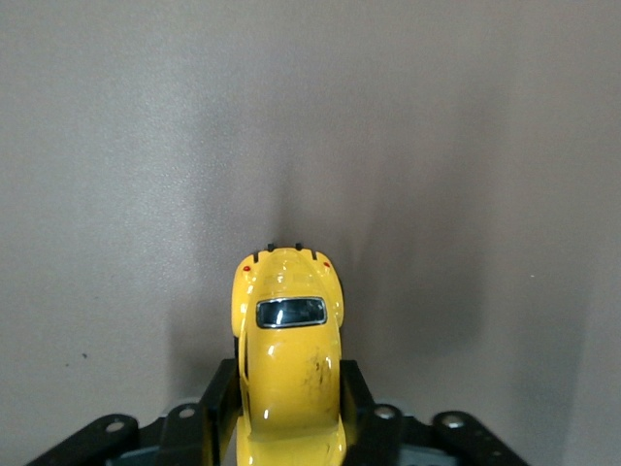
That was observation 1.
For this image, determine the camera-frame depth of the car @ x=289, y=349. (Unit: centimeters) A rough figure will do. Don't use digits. Fourteen centimetres.
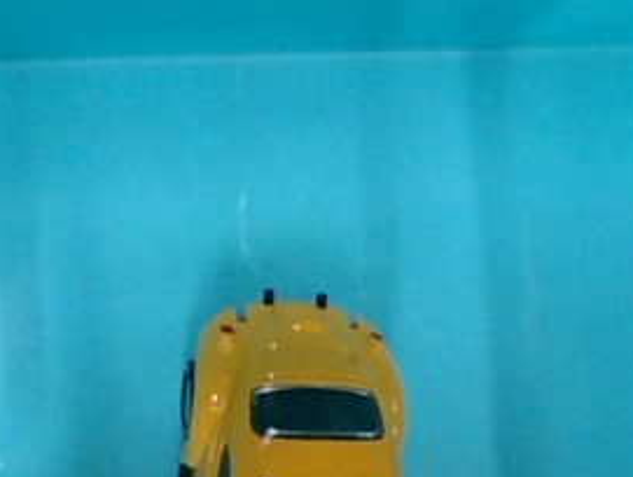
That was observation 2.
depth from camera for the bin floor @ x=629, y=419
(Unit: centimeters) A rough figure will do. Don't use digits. Twenty-three centimetres.
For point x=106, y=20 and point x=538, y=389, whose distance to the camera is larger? Point x=538, y=389.
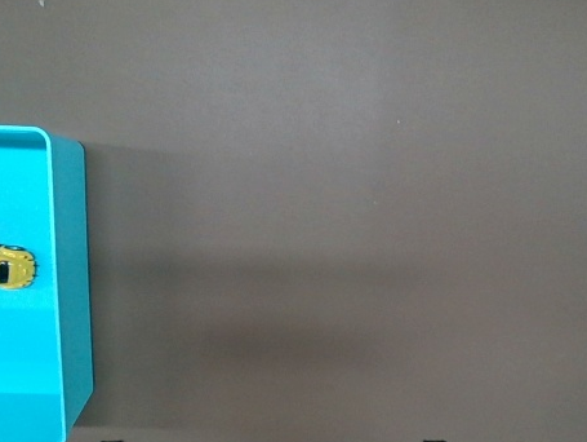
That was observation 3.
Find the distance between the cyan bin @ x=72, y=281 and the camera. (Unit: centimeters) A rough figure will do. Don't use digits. Fifty-two centimetres.
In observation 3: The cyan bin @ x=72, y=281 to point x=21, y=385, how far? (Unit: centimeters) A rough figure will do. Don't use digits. Nineteen centimetres.
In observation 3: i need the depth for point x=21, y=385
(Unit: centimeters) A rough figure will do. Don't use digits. Sixty centimetres.
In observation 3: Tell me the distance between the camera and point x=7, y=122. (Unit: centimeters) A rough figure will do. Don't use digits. Fifty-six centimetres.
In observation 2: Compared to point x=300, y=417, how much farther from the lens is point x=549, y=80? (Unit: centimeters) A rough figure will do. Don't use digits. Six centimetres.
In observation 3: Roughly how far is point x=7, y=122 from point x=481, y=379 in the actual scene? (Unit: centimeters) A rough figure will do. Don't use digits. Sixty-three centimetres.
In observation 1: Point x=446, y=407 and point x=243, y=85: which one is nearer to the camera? Point x=243, y=85.
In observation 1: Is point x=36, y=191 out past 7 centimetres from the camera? Yes.
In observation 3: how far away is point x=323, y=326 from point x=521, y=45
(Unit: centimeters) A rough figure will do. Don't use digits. Thirty-eight centimetres.
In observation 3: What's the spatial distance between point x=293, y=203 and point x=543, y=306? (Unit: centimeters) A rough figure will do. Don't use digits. Thirty-three centimetres.
